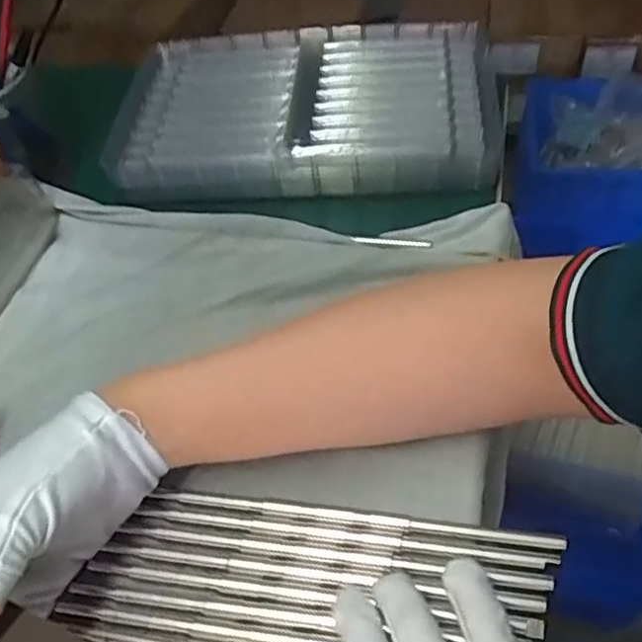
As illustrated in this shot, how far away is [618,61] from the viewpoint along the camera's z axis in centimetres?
149.2

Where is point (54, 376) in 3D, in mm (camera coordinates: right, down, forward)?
(-160, 34, 407)

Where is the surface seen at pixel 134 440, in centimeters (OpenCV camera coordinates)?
(-8.5, 5.5, 31.0)

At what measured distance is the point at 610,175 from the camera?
1.174 meters

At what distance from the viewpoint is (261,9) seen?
4.192 ft

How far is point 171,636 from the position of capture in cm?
30.4

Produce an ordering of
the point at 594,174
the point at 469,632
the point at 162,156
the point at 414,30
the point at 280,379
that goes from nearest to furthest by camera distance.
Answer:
1. the point at 469,632
2. the point at 280,379
3. the point at 162,156
4. the point at 414,30
5. the point at 594,174

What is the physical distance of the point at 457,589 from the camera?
0.287m

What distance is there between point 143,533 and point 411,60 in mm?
393

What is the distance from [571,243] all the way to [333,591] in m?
1.151

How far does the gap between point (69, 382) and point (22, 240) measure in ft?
0.449

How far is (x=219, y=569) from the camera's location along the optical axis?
12.67 inches

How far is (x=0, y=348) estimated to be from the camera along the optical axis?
0.428 m

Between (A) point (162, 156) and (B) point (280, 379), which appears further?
(A) point (162, 156)

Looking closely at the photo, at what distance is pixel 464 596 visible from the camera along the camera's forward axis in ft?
0.928

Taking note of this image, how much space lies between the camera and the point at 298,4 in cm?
124.7

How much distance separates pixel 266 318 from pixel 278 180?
113 millimetres

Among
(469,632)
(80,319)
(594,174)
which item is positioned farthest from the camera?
(594,174)

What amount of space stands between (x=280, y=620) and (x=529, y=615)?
111 millimetres

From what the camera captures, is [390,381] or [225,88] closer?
[390,381]

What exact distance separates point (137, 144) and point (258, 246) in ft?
0.473

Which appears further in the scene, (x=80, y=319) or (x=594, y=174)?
(x=594, y=174)

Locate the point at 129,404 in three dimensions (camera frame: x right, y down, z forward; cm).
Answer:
(-8.9, 3.9, 31.4)
